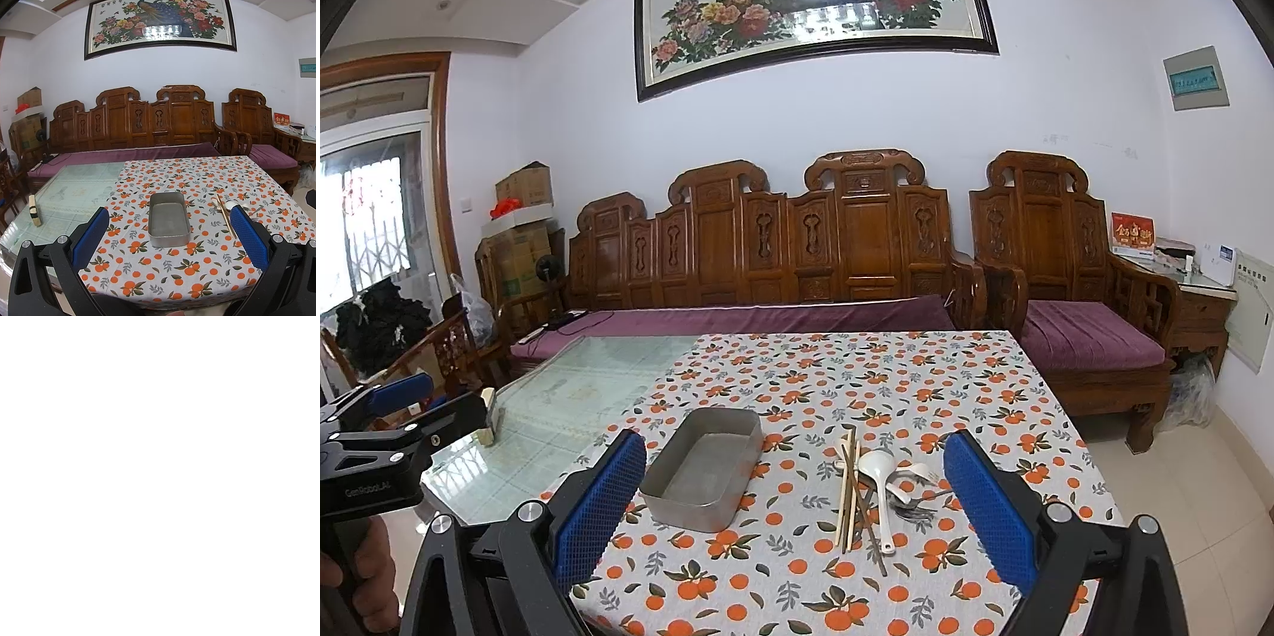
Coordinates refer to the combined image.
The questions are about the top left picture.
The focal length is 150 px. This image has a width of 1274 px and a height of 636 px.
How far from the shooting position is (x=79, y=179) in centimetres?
80.7

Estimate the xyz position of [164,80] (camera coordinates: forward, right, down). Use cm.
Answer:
(147.6, 6.2, -85.2)

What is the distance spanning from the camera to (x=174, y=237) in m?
0.364

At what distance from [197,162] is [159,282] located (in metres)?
0.730

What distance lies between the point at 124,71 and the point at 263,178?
65.38 inches

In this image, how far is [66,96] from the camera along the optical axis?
62.08 inches

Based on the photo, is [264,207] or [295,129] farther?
[295,129]

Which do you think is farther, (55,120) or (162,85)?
(55,120)

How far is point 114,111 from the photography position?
1.580 m

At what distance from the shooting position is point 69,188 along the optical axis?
0.717 metres

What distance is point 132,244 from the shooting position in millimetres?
399

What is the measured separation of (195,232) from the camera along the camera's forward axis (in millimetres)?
422

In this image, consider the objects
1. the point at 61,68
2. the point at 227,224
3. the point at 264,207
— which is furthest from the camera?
the point at 61,68

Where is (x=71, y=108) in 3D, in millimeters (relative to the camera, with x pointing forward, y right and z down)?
(1593, -1102, -642)

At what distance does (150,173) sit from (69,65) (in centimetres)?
183.0

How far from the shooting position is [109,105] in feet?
5.141

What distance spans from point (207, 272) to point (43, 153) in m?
2.091
